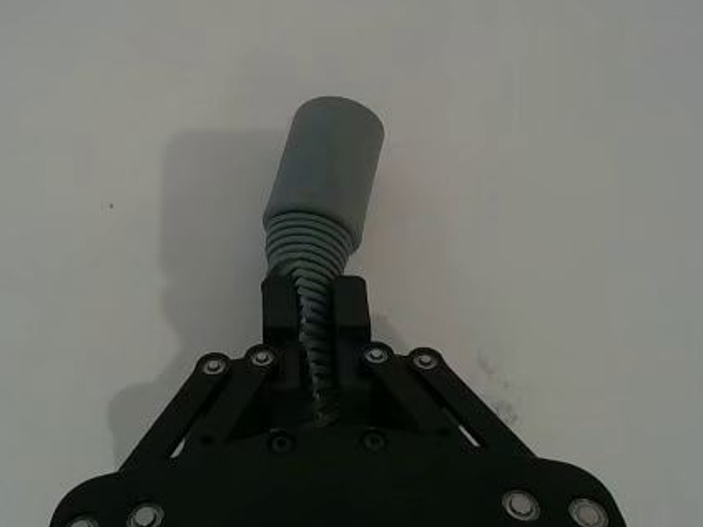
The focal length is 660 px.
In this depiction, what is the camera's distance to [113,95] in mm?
205

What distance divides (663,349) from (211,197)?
0.14 meters

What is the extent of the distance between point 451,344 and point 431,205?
0.04 metres

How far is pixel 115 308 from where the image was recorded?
0.583 feet

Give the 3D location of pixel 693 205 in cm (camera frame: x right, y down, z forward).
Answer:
(10.6, -1.9, 21.3)

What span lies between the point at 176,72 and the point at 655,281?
165 millimetres

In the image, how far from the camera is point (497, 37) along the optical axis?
22.7 centimetres

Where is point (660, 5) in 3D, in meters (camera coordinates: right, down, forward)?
(0.113, -0.095, 0.242)

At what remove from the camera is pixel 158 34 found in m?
0.22

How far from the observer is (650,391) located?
0.19m

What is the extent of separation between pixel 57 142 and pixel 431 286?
0.399 feet

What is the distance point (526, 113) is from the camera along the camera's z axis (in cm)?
21.7

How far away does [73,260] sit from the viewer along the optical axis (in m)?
0.18

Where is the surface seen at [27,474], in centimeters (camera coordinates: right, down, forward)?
(-8.1, 5.3, 15.9)

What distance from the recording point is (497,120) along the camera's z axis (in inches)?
8.46

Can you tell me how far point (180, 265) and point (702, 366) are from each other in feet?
0.50

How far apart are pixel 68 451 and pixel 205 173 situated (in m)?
0.09

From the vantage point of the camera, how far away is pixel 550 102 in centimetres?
22.0
